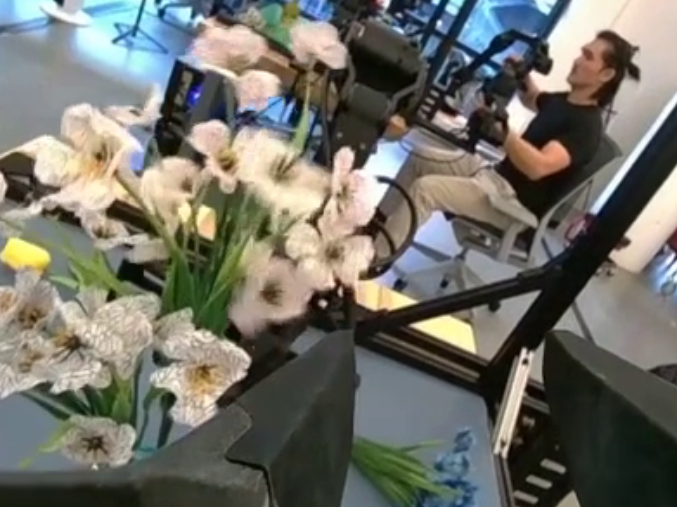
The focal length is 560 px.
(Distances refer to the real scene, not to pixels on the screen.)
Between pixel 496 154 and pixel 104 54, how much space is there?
2.331 metres

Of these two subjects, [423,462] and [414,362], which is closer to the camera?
[423,462]

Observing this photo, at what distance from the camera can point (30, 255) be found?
0.644 metres

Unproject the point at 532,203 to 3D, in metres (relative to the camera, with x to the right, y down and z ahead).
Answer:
(0.835, -0.216, 2.337)

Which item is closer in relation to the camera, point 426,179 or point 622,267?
point 426,179

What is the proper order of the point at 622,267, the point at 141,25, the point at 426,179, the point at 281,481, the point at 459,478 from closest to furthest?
the point at 281,481 → the point at 459,478 → the point at 426,179 → the point at 141,25 → the point at 622,267

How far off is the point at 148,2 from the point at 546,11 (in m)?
2.833

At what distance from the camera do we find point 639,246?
4200 millimetres

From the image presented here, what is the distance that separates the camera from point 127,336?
24.0 cm

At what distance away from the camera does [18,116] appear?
2.454 metres

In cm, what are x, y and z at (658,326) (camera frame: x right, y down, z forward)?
(235.1, 53.4, 386.7)

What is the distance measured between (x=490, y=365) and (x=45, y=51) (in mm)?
3071

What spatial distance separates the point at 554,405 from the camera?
96 millimetres

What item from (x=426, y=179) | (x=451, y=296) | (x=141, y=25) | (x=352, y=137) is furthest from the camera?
(x=141, y=25)

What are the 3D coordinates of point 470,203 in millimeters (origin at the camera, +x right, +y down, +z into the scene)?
(569, -215, 2369)

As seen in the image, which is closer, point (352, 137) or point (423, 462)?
point (352, 137)

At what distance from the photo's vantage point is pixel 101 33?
3.596 m

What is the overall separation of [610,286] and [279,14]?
10.561ft

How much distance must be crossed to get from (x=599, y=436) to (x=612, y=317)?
4.035 meters

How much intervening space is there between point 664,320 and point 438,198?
2.744 metres

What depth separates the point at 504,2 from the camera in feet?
12.799

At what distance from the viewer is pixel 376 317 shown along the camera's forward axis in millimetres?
804

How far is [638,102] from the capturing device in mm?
4087
